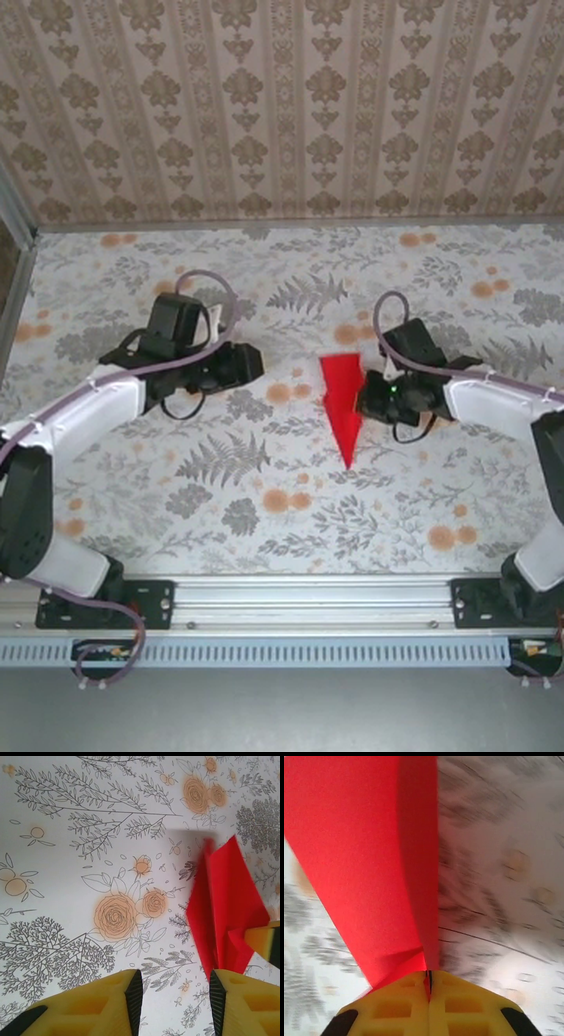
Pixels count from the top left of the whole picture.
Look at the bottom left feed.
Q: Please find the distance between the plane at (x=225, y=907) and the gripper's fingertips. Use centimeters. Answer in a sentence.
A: The plane at (x=225, y=907) is located 18.3 centimeters from the end effector's fingertips.
